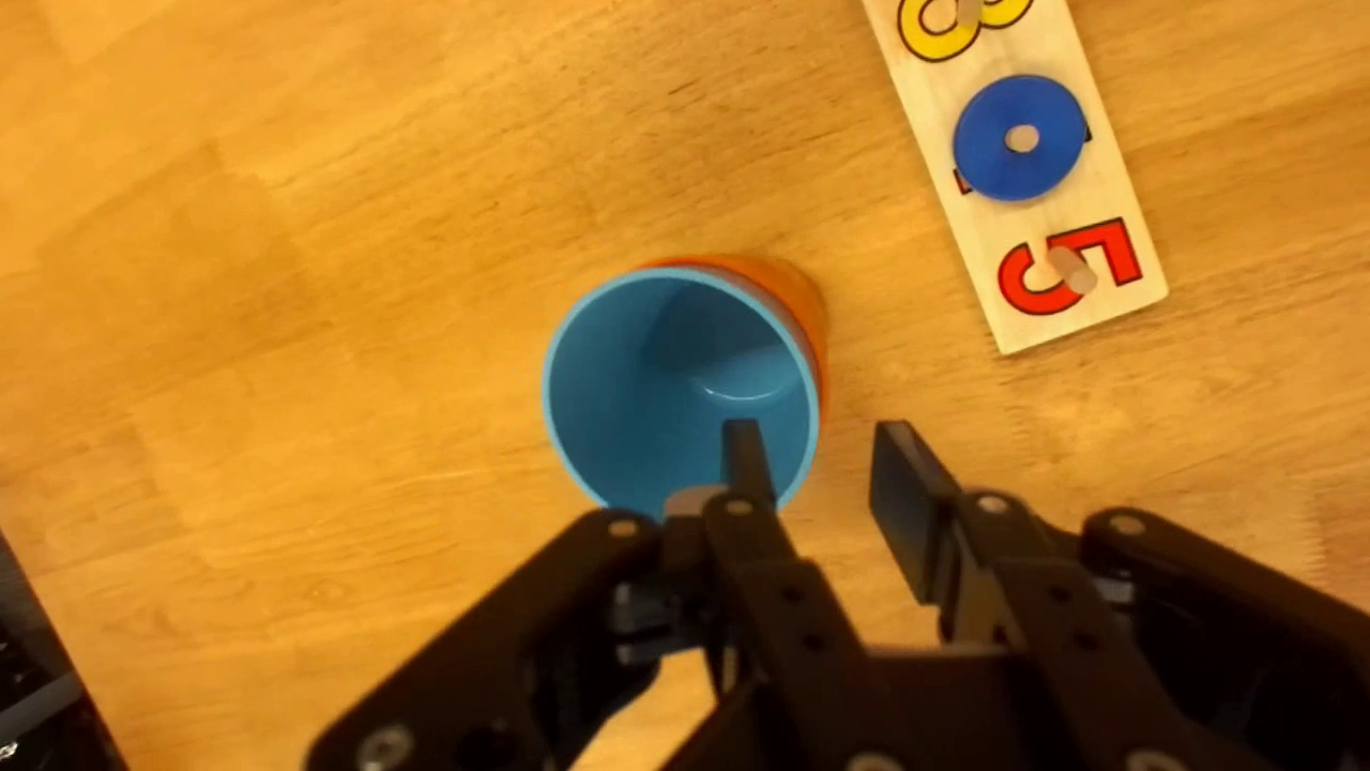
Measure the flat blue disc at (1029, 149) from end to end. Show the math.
Real size ≈ 3.8 cm
Edges: (975, 95), (1061, 181)
Size in the image = √((1061 - 975)² + (181 - 95)²) = 122 px
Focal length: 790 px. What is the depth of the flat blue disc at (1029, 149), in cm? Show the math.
Distance = focal length × real size / size in the image = 790 × 3.8 / 122 = 24.6 cm
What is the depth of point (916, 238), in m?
0.28
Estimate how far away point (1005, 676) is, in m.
0.09
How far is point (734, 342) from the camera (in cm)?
29.6
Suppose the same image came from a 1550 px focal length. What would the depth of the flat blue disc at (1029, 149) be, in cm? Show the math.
Distance = focal length × real size / size in the image = 1550 × 3.8 / 122 = 48.3 cm
